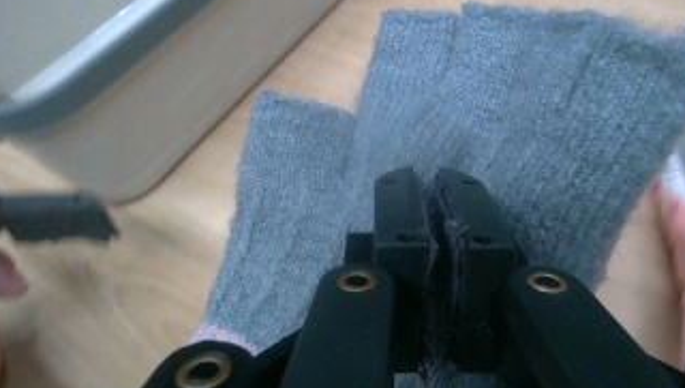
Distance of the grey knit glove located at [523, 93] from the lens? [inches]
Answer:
Its depth is about 4.7 inches.
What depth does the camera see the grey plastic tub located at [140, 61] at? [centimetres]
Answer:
Depth: 23.8 centimetres.
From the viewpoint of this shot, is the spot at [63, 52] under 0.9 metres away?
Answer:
Yep
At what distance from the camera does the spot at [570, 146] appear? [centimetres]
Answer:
Approximately 10.4 centimetres.
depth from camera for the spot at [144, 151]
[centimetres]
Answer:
Close to 27.0 centimetres.
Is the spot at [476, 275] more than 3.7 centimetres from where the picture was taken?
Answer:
Yep
